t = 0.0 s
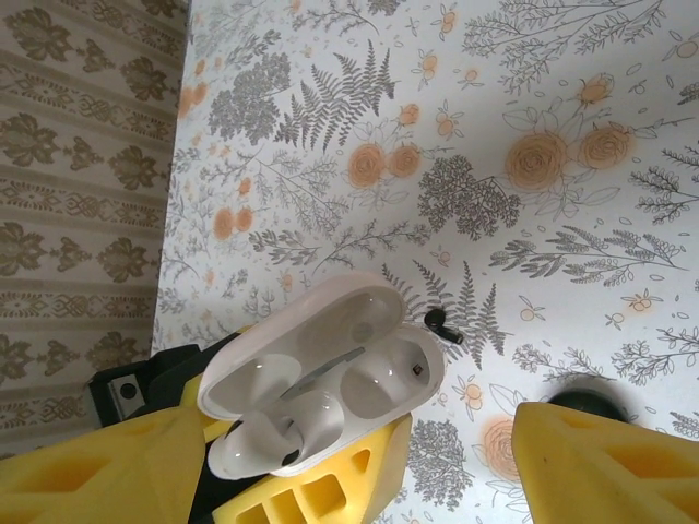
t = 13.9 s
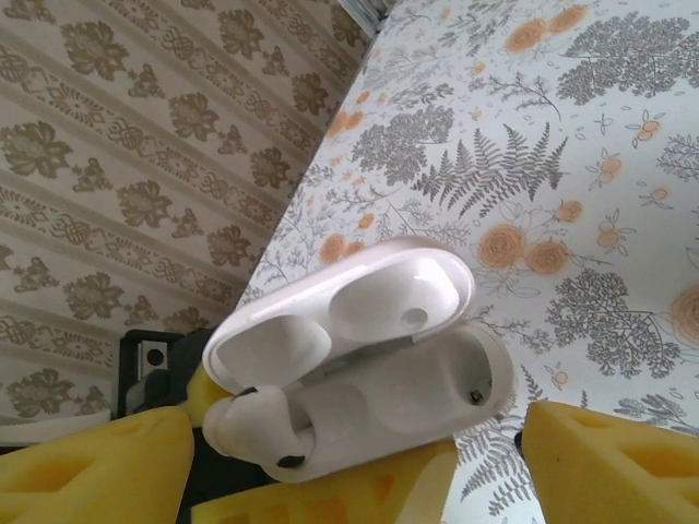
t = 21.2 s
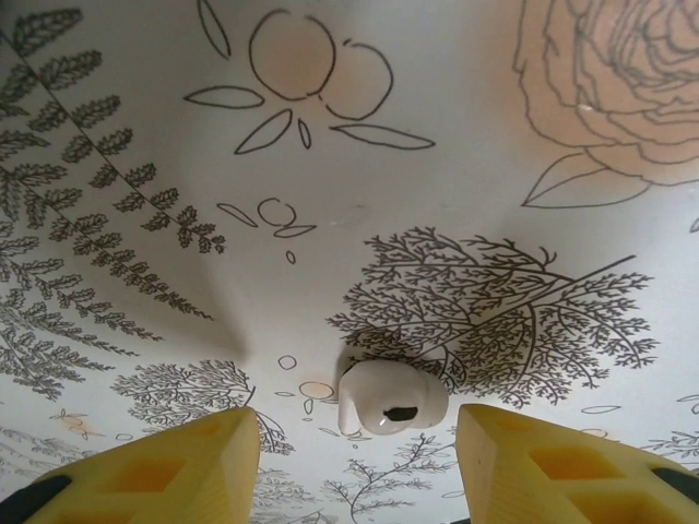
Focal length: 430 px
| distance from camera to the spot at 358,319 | 0.085 meters |
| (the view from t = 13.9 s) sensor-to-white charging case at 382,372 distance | 0.098 meters |
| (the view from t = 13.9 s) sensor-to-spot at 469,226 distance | 0.385 meters |
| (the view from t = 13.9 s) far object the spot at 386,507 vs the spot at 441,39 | The spot at 441,39 |
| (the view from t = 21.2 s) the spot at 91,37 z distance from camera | 0.051 meters |
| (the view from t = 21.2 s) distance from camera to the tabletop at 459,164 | 0.058 meters |
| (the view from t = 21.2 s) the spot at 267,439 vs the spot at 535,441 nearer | The spot at 535,441 |
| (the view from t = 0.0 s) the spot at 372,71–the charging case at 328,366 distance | 0.343 meters |
